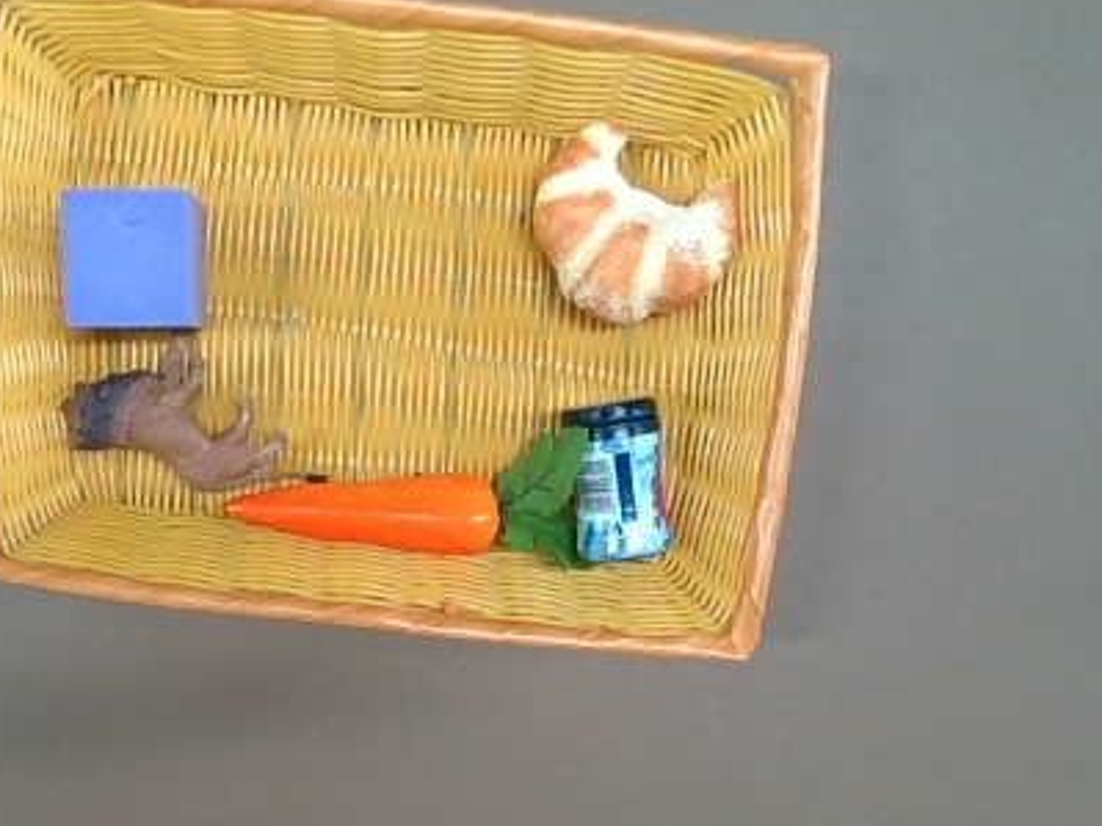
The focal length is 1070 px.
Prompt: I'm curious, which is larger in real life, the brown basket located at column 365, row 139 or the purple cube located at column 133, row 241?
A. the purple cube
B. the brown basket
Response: B

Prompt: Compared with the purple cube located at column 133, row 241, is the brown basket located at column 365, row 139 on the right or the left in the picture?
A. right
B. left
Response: A

